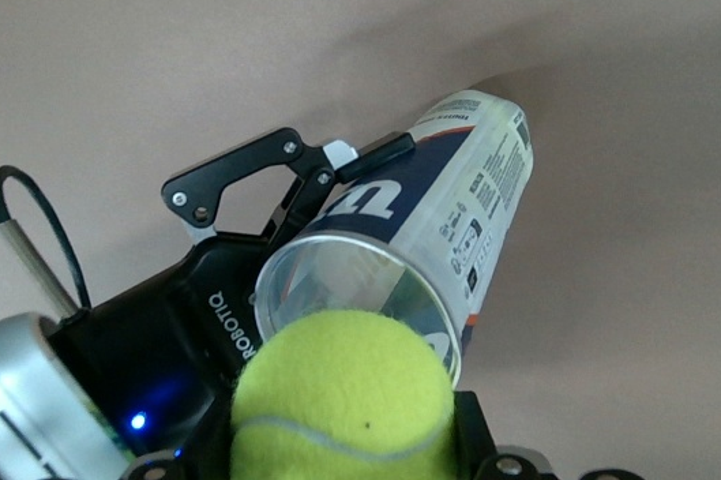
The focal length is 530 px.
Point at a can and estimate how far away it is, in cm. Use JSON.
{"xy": [406, 247], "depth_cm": 16.1}
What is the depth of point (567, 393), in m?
0.41
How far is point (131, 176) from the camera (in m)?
0.45
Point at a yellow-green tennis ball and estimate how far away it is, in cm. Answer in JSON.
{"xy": [345, 464], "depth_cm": 11.5}
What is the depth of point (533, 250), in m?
0.36
